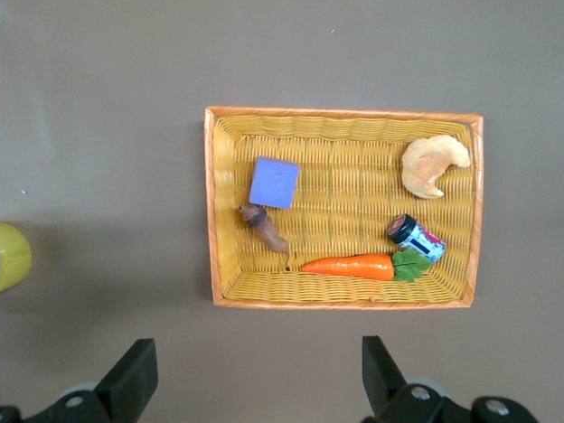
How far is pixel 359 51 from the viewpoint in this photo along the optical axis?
20.95 inches

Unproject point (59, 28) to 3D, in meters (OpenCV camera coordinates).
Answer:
(-0.330, -0.271, 0.518)

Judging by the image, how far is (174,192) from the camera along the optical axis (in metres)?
0.551

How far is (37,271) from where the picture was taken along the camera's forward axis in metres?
0.561

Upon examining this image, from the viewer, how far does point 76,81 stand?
1.730 ft

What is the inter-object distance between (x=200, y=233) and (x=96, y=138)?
0.707 feet

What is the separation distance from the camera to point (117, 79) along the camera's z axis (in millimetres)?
529

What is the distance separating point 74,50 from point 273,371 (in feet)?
1.956

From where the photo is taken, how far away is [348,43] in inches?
20.89

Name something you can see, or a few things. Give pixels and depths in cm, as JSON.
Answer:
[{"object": "tape", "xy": [6, 258], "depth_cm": 51.3}]

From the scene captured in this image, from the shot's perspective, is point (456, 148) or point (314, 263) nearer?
point (456, 148)

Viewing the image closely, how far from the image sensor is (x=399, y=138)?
528 millimetres

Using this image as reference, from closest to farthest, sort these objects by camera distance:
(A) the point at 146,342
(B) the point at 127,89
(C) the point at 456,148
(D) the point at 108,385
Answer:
(D) the point at 108,385, (A) the point at 146,342, (C) the point at 456,148, (B) the point at 127,89

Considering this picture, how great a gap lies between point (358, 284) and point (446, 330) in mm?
189

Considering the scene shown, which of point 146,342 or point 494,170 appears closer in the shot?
point 146,342

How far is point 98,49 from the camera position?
522 mm

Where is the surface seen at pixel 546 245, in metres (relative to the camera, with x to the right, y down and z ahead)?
(0.442, 0.057, 0.575)

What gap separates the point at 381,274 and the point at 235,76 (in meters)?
0.377
